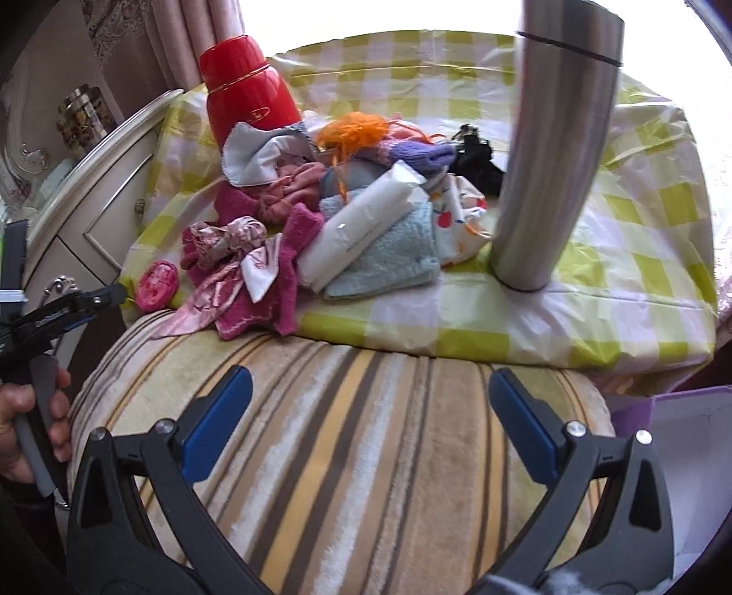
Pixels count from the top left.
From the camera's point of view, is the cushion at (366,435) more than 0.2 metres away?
Nope
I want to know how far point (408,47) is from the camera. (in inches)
Looks like 17.0 inches.
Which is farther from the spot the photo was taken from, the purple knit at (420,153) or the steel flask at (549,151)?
The purple knit is further.
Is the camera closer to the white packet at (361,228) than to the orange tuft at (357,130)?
Yep
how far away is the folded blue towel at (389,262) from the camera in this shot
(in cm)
22.6 centimetres, roughly.
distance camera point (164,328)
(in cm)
That's 20.2 centimetres.
